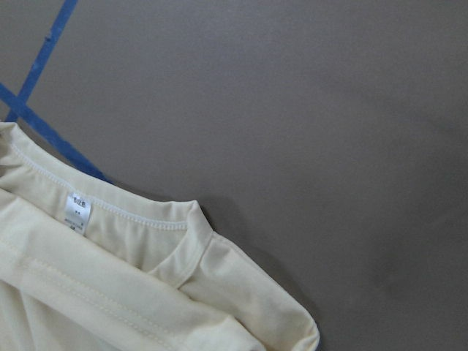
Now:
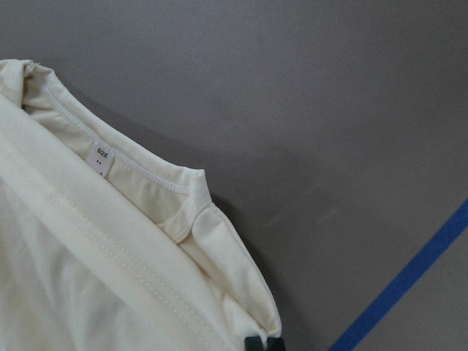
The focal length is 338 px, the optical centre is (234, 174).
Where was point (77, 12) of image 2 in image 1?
[198, 71]
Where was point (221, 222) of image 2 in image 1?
moved
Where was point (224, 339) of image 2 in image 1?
out of view
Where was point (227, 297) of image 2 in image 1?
out of view
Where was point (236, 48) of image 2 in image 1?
[438, 109]
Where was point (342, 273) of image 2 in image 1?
out of view
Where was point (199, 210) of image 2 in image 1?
moved
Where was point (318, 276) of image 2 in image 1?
out of view
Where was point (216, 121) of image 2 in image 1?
[412, 213]
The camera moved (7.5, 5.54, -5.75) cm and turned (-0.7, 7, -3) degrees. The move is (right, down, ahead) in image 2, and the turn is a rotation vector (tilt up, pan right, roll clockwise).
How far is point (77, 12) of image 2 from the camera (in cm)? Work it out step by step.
In image 1: (198, 71)
Lens distortion: small
Corrected for the turn = (198, 71) rotated by (0.7, -7, 3) degrees = (161, 61)
Disparity in x = 161 - 77 = 84 px
Pixels from centre = 161 - 234 = -73 px
Depth = (focal length × move right - pixels from centre × move ahead) / disparity = (338 × 7.5 - (-73) × (-5.75)) / 84 = (2535 - 419.75) / 84 = 2115.25 / 84 = 25.2 cm
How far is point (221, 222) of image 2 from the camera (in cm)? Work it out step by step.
In image 1: it moved, so can't triangulate
Depth by eye ≈ 19.0 cm
